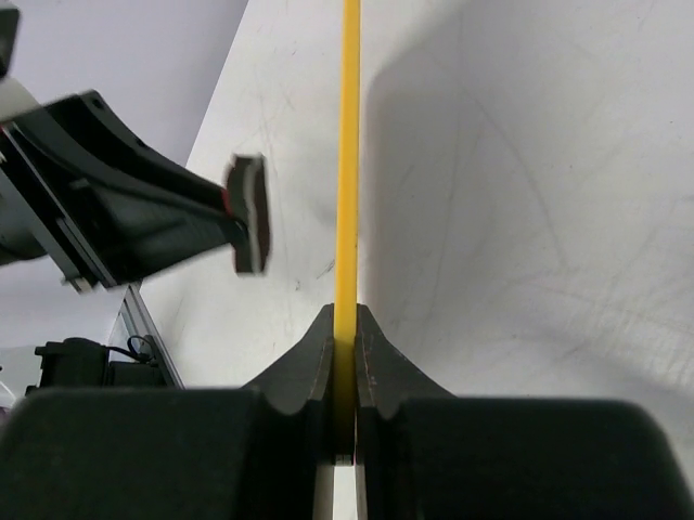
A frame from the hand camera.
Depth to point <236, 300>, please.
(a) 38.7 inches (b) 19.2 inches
(b)
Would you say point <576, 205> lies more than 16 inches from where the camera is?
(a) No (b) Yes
(a)
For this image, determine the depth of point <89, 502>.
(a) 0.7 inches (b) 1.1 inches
(b)
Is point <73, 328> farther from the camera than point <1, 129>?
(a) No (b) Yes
(b)
